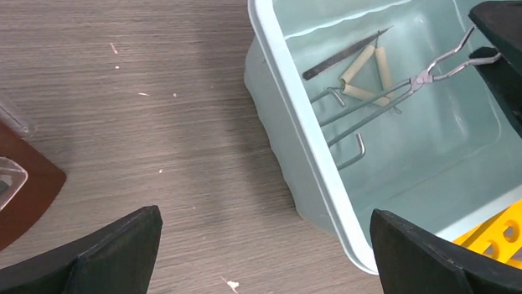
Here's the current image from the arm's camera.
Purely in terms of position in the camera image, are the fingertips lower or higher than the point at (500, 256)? In the camera image, the fingertips appear higher than the point at (500, 256).
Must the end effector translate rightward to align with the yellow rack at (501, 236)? Yes
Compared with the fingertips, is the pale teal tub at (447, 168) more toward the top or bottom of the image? The pale teal tub at (447, 168) is closer to the top edge than the fingertips.
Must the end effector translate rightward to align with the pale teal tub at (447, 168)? Yes
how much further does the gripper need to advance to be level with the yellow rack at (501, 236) Something like 0.083 m.
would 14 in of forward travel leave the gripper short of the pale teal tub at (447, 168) No
